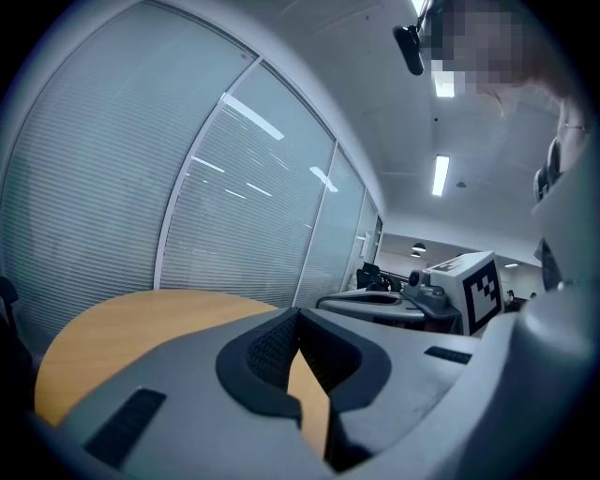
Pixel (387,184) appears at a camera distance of 3107 mm.
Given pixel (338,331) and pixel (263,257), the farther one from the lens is pixel (263,257).
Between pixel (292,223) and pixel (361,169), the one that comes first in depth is pixel (292,223).
